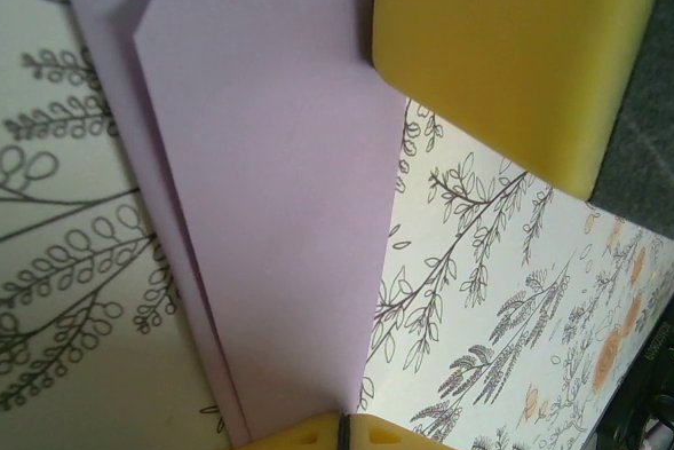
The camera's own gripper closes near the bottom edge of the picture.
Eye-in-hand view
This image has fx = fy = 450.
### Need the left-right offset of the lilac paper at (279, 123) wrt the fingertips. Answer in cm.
1.0 centimeters to the left.

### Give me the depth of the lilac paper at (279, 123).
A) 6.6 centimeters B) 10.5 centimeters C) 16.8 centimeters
A

